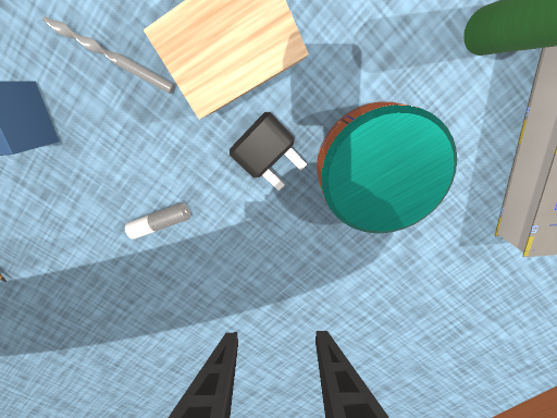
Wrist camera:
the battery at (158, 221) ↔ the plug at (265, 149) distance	10.1 centimeters
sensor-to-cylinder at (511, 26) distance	13.8 centimeters
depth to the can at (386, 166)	17.3 centimeters
